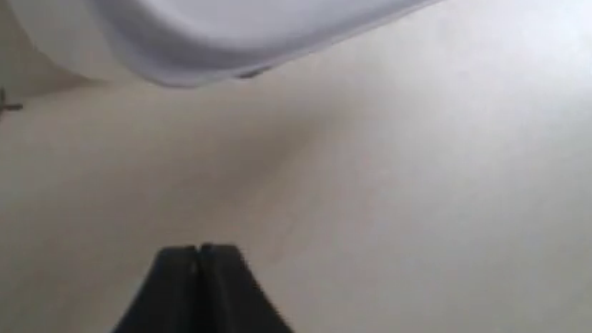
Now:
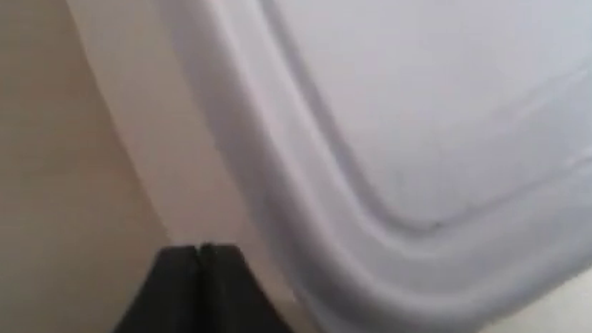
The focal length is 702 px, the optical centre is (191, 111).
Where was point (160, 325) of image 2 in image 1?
on the gripper
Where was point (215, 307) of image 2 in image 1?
on the gripper
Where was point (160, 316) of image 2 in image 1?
on the gripper
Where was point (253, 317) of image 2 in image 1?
on the gripper
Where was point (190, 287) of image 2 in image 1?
on the gripper
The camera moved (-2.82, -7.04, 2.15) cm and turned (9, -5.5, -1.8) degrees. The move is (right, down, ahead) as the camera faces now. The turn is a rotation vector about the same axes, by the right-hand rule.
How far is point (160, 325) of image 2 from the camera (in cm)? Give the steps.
Match in image 1: it moves with the camera, so can't triangulate
Depth ≈ 8.9 cm
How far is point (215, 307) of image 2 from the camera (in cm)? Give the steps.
Match in image 1: it moves with the camera, so can't triangulate
Depth ≈ 9.3 cm
